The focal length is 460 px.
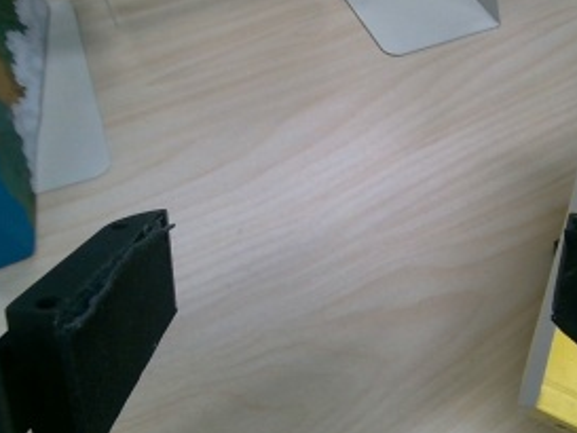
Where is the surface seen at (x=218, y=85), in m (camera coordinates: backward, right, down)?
(-0.263, -0.039, -0.074)

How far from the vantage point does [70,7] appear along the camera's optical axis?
0.957ft

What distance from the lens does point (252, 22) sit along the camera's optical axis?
11.31 inches

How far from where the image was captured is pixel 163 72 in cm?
26.7

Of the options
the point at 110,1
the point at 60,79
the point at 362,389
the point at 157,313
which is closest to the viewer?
the point at 157,313

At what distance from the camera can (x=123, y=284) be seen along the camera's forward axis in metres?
0.08

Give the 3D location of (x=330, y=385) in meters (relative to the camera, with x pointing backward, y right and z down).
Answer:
(-0.190, 0.018, 0.070)

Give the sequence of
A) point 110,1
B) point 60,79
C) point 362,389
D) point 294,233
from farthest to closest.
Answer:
point 110,1 > point 60,79 > point 294,233 > point 362,389

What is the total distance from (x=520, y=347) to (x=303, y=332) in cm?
9.7

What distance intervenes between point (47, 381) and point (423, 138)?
0.22 meters

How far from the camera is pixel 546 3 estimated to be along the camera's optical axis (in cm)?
30.1

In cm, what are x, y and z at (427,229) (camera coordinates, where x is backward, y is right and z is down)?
(-22.2, 6.9, 0.6)

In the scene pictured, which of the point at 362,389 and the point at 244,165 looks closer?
the point at 362,389

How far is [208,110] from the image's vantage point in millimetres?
254

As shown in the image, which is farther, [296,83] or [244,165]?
[296,83]

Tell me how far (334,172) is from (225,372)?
11.0 centimetres

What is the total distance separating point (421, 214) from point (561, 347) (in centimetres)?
9.6

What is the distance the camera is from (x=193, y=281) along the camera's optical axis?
0.21 m

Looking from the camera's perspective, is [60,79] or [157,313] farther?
[60,79]

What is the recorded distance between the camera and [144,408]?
0.19 meters

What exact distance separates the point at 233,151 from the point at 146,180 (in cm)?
4.6

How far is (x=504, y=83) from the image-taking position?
26.6cm

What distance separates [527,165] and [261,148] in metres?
0.14
